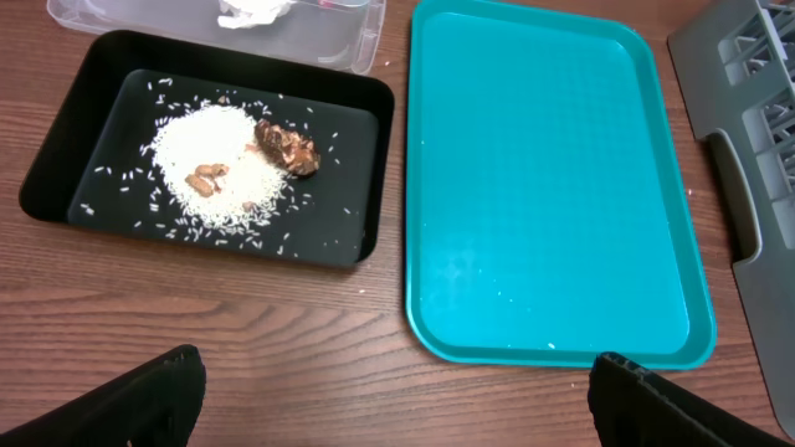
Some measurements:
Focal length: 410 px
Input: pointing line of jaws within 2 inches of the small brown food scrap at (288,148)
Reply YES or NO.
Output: NO
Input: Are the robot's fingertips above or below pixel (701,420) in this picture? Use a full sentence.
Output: The robot's fingertips appear above pixel (701,420) in the picture.
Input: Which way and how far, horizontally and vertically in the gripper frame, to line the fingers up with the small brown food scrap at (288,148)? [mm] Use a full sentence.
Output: The in-plane displacement from the gripper axis to the small brown food scrap at (288,148) amounts to 99 millimeters to the left and 26 millimeters down.
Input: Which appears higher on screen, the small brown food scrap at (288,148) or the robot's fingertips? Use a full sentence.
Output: The small brown food scrap at (288,148) is higher in the image.
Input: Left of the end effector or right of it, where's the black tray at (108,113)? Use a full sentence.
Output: Relative to the end effector, the black tray at (108,113) falls on the left.
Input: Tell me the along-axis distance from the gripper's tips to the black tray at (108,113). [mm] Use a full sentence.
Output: Along the gripper's pointing direction, the black tray at (108,113) lies ahead of the fingertips by 301 millimeters.
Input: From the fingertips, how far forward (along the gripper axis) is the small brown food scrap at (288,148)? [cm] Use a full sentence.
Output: Depth-wise, along the approach, the small brown food scrap at (288,148) lies in front of the fingers by 28.6 centimeters.
